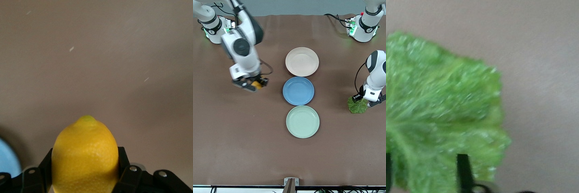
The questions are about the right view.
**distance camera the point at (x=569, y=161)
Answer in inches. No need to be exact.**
9 in

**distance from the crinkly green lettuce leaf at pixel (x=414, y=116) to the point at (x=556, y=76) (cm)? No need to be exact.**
11 cm

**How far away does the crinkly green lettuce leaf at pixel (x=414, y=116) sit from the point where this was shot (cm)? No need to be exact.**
17 cm

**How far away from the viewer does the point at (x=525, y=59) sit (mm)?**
204 mm

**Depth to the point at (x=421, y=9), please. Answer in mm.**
179 mm

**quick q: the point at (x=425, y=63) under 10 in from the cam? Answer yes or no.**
yes

